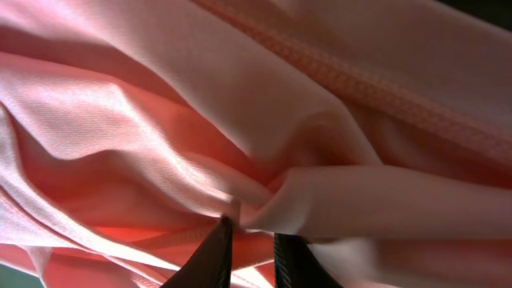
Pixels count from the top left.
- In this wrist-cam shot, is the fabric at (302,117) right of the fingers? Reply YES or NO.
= YES
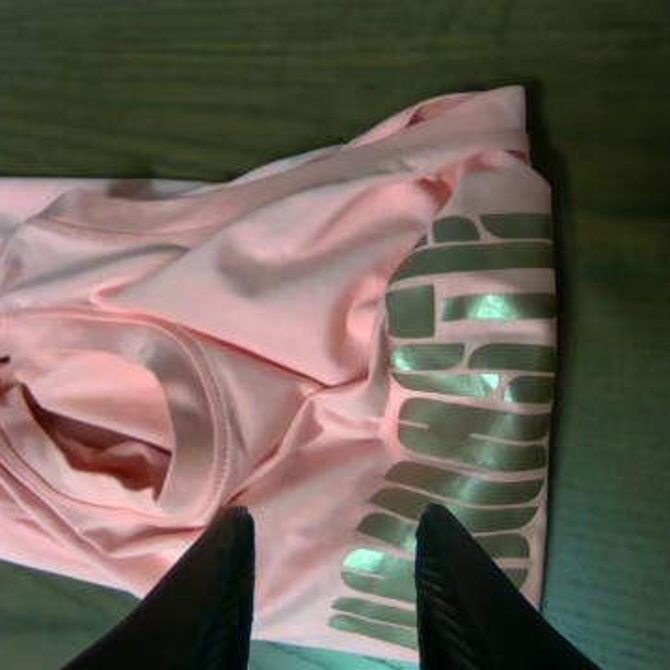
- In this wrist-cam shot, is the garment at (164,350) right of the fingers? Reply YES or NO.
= NO
